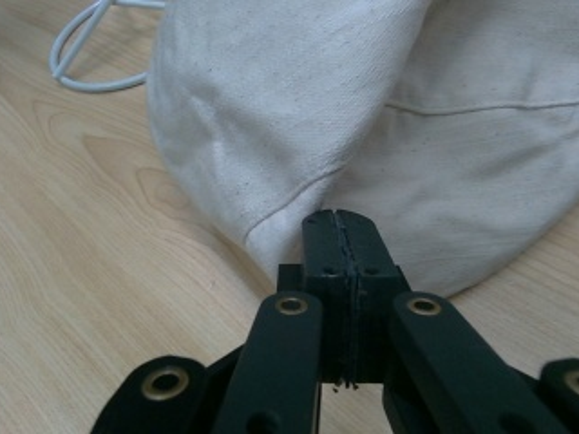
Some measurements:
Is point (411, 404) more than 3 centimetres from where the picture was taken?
yes

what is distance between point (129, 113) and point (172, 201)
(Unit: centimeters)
9 centimetres

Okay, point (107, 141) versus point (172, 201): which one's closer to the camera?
point (172, 201)

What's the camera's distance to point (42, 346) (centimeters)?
18 centimetres

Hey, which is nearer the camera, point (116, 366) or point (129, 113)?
point (116, 366)

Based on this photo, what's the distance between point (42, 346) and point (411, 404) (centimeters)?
17 centimetres

